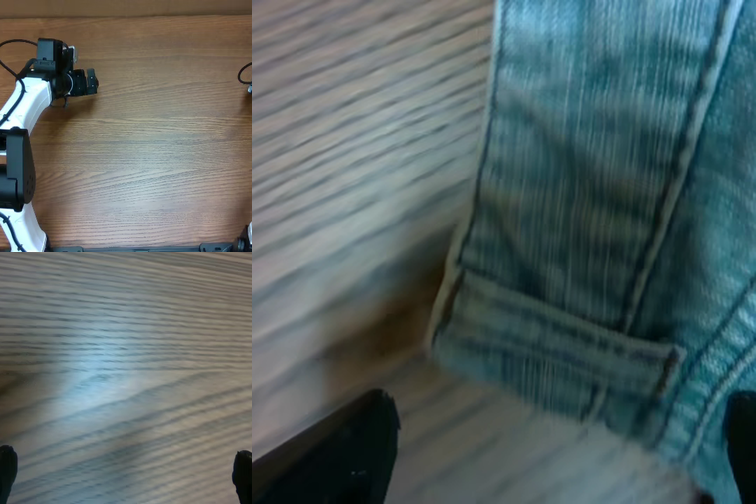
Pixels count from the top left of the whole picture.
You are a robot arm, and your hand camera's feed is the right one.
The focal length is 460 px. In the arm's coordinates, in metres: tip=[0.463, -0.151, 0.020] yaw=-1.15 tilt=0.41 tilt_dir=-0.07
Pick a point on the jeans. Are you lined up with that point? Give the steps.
Jeans: pixel (748, 210)
Going straight down, the gripper lands at: (544, 381)
Gap right in the picture ≈ 0.049 m
Gap up in the picture ≈ 0.044 m
Picture right, in the arm's axes = (cos(yaw), sin(yaw)) = (cos(-1.15), sin(-1.15)) = (0.408, -0.913)
Picture up, in the arm's axes = (-sin(yaw), cos(yaw)) = (0.913, 0.408)
Move = gap right * picture right + gap up * picture up = 0.049 * (0.408, -0.913) + 0.044 * (0.913, 0.408) = (0.060, -0.027) m
Target = tip + move = (0.463, -0.151) + (0.060, -0.027) = (0.523, -0.178) m
Distance to move = sqrt(0.060^2 + (-0.027)^2) = 0.066 m
Lined up (within 0.02 m)? 0.066 >= 0.02, so no
